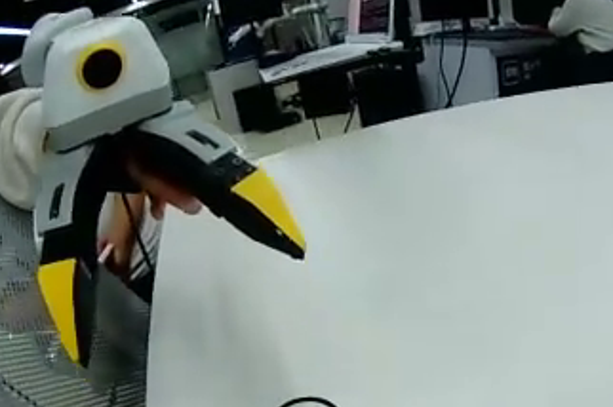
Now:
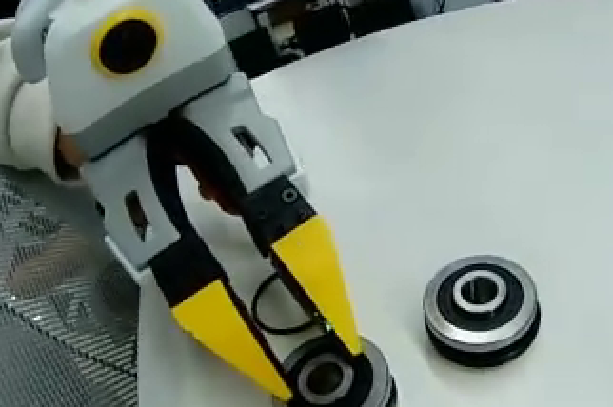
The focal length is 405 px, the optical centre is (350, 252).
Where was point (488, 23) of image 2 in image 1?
[491, 120]
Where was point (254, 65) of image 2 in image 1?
[255, 121]
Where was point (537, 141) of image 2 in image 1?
[538, 281]
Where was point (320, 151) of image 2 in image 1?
[328, 264]
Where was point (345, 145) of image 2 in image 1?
[353, 262]
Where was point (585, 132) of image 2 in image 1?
[584, 272]
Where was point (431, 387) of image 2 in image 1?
out of view
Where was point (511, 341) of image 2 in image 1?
out of view
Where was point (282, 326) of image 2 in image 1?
out of view
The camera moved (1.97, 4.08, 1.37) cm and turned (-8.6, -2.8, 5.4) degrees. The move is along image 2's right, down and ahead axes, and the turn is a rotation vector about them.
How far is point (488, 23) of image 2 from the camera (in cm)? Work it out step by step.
Same point in image 1: (491, 120)
Lens distortion: too large to triangulate
Depth ≈ 48.7 cm
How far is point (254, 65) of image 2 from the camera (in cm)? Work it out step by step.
Same point in image 1: (255, 121)
Lens distortion: too large to triangulate
Depth ≈ 320.5 cm
